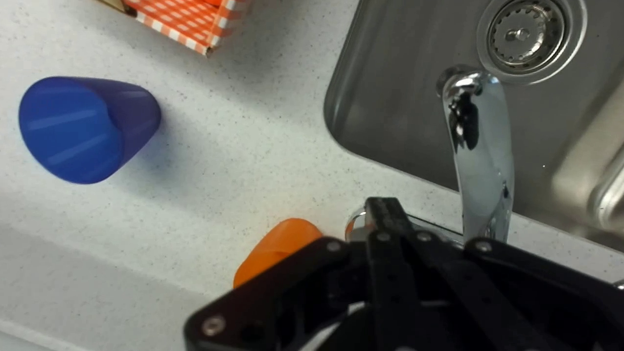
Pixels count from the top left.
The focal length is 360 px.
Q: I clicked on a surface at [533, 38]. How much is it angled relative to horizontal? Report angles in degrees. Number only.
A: 3
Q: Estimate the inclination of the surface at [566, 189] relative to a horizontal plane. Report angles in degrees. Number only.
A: 18
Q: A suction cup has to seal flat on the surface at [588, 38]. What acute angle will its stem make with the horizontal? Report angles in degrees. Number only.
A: 78
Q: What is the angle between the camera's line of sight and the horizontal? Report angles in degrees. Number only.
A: 69
